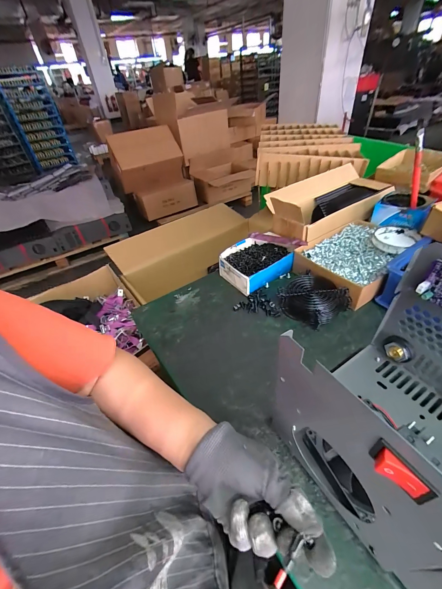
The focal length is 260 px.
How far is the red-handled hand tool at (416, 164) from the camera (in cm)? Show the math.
Edges: (421, 120), (413, 209)
Actual size parallel to the image plane: about 16.6 cm
Apparent size = sqrt((421 - 413)^2 + (209 - 120)^2) = 89 px
Distance = focal length * actual size / apparent size = 260 * 16.6 / 89 = 48.5 cm
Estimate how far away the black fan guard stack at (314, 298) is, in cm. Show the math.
Edges: (289, 281), (350, 308)
Actual size parallel to the image plane: about 12.1 cm
Apparent size = sqrt((350 - 289)^2 + (308 - 281)^2) = 67 px
Distance = focal length * actual size / apparent size = 260 * 12.1 / 67 = 47.0 cm
